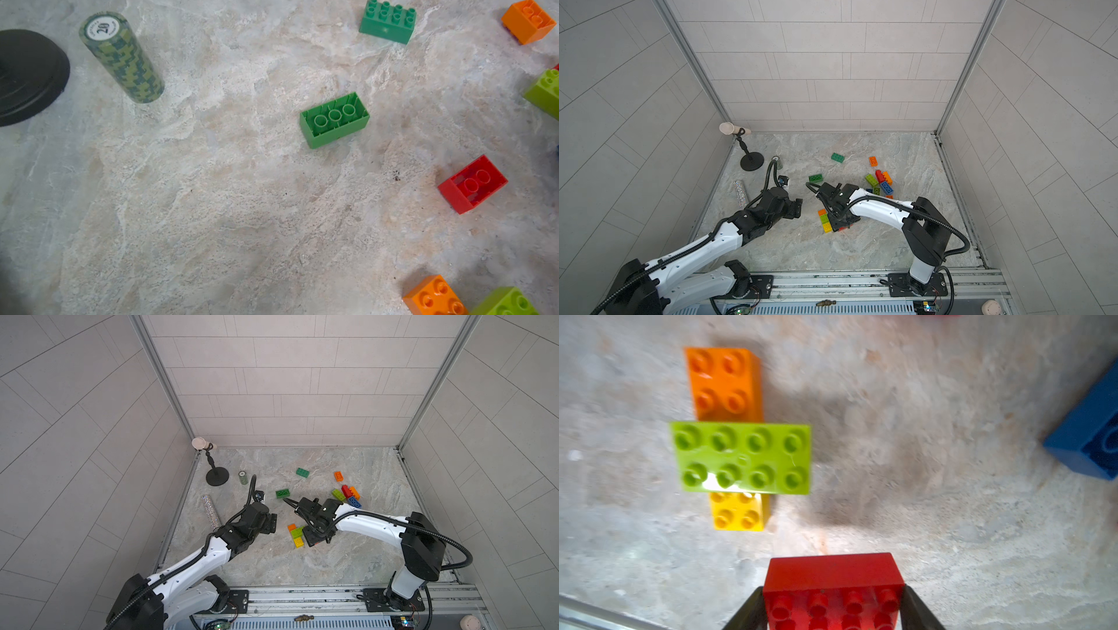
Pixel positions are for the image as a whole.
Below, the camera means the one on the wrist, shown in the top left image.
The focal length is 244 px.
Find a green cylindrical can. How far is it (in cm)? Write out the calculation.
Pixel: (121, 58)
Edges: (107, 71), (139, 43)
Apparent size = √((139 − 107)² + (71 − 43)²) = 43 px
Real size ≈ 3.7 cm
Distance = focal length × real size ÷ apparent size = 244 × 3.7 ÷ 43 = 21.0 cm
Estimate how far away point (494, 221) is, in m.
0.23
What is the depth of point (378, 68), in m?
0.29
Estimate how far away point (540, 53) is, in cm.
31.1
